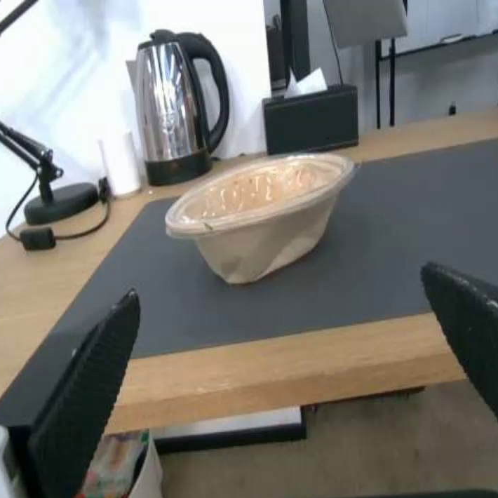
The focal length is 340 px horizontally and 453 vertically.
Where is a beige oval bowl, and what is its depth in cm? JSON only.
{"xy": [254, 218], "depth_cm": 29.1}
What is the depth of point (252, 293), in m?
0.339
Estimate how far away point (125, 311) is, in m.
0.107
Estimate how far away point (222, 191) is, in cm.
40.4
